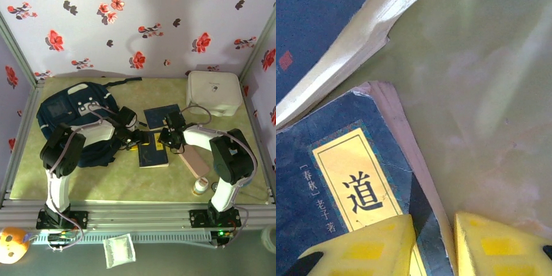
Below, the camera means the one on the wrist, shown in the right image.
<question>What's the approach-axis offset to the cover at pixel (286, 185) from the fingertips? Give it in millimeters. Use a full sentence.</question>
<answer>Depth-wise, along the approach, the cover at pixel (286, 185) lies in front of the fingers by 18 mm.</answer>
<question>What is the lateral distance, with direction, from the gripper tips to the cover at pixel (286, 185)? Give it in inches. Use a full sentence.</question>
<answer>Measured sideways from the fingers, the position of the cover at pixel (286, 185) is 2.6 in to the left.</answer>
